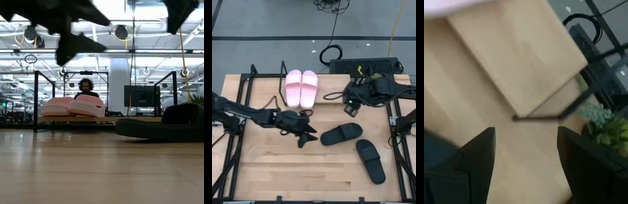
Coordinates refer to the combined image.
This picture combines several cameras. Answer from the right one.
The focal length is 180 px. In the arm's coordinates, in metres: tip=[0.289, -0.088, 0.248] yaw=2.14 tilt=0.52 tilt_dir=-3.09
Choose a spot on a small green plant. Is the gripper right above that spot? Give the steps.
Small green plant: at (609, 127)
Going straight down, the gripper lands at: (476, 123)
Error right in the image ≈ 0.254 m
Error up in the image ≈ -0.006 m
Image right, in the arm's axes = (cos(yaw), sin(yaw)) = (cos(2.14), sin(2.14)) = (-0.539, 0.842)
Image up, in the arm's axes = (-sin(yaw), cos(yaw)) = (-0.842, -0.539)
Move = error right × image right + error up × image up = 0.254 × (-0.539, 0.842) + (-0.006) × (-0.842, -0.539) = (-0.132, 0.217) m
Target = tip + move = (0.289, -0.088) + (-0.132, 0.217) = (0.157, 0.129) m
Distance to move = √((-0.132)² + 0.217²) = 0.254 m
Lined up (within 0.02 m)? 0.254 ≥ 0.02, so no
